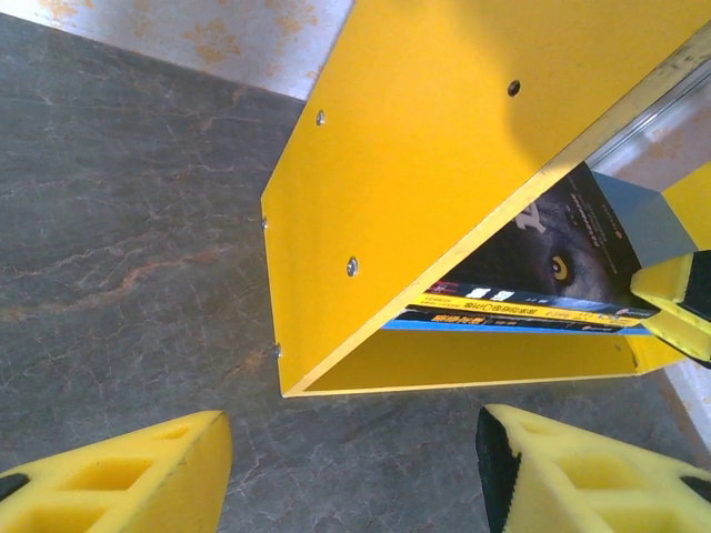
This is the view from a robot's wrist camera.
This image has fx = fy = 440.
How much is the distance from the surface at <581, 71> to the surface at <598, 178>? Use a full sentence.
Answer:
As the crow flies, the surface at <581, 71> to the surface at <598, 178> is 41.2 centimeters.
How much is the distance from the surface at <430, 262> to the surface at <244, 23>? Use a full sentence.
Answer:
As the crow flies, the surface at <430, 262> to the surface at <244, 23> is 39.9 centimeters.
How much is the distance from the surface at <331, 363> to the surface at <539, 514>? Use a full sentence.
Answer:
As the crow flies, the surface at <331, 363> to the surface at <539, 514> is 23.0 centimeters.
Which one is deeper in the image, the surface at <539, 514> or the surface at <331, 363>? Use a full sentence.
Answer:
Depth comparison of the surface at <331, 363> and the surface at <539, 514>: the farther is the surface at <331, 363>.
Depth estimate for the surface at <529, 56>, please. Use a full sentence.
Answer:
The surface at <529, 56> has a depth from the camera of 15.7 centimeters.
